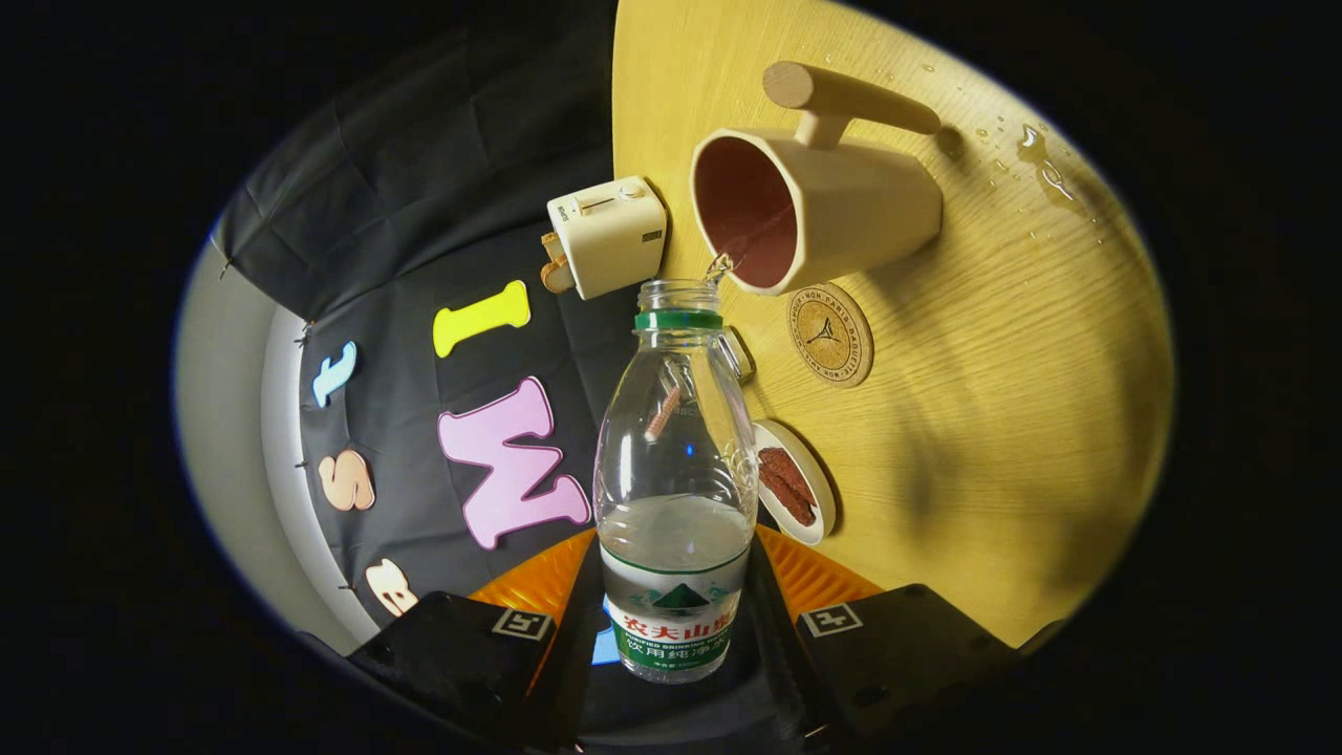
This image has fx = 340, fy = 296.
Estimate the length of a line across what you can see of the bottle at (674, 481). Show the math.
Real size: about 5.5 cm
Opposite edges: (593, 481), (757, 481)
Apparent size = 757 - 593 = 164 px
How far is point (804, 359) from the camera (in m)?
0.32
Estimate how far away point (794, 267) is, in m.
0.11
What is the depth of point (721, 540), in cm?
10.2
